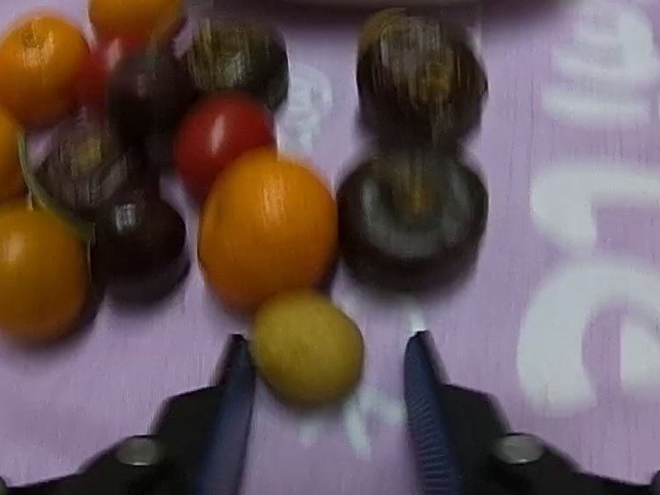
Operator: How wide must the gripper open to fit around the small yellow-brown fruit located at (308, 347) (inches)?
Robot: 1.1 in
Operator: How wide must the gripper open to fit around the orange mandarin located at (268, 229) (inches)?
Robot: 1.4 in
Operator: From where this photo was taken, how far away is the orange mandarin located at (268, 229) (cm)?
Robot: 11.8 cm
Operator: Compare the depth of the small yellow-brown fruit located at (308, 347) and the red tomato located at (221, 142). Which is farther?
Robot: The red tomato
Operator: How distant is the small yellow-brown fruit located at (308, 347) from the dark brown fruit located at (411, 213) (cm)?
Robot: 4.2 cm
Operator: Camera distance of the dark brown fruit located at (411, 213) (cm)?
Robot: 12.9 cm
